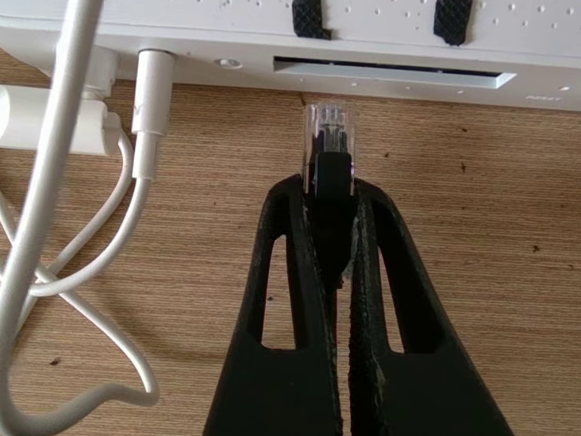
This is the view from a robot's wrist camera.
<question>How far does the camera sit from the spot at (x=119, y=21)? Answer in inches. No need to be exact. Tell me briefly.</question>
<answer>The spot at (x=119, y=21) sits 4 inches from the camera.</answer>
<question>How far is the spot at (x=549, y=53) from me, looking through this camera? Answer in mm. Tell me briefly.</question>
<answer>The range from the camera to the spot at (x=549, y=53) is 112 millimetres.</answer>
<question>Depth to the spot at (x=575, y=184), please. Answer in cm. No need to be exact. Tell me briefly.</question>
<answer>From the viewpoint of this photo, the spot at (x=575, y=184) is 15 centimetres away.</answer>
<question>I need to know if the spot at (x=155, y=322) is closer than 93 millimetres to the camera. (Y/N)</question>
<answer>N.</answer>
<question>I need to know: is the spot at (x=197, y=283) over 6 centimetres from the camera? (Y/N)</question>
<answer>Y.</answer>
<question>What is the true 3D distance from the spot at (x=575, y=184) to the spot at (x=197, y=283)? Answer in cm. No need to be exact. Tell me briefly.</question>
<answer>The distance of the spot at (x=575, y=184) from the spot at (x=197, y=283) is about 11 centimetres.</answer>
